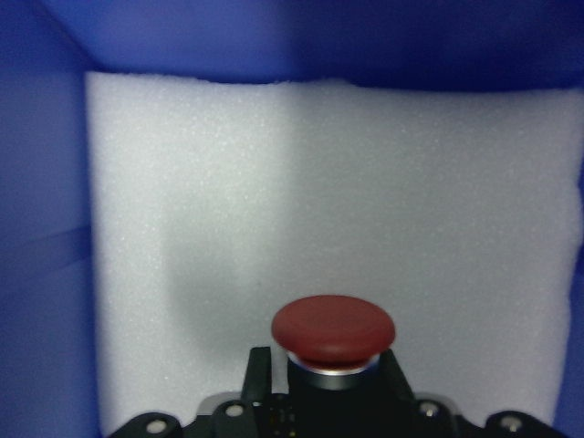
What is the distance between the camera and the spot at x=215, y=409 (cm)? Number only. 11.3
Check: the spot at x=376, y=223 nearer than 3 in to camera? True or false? false
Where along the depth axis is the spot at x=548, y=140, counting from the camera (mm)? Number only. 143
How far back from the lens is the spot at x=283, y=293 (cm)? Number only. 15.4
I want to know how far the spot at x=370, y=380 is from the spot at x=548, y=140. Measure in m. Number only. 0.099
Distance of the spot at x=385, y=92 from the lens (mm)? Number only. 143
